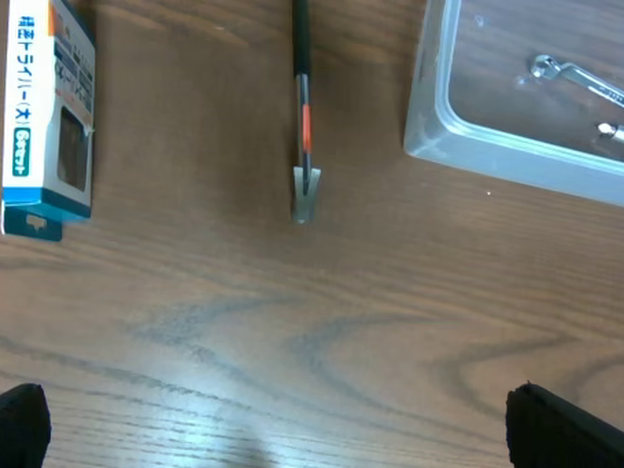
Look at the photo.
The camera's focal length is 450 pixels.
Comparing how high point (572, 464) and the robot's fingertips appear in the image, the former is lower.
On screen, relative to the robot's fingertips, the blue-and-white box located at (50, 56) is higher.
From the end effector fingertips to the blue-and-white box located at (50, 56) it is 25.0 centimetres.
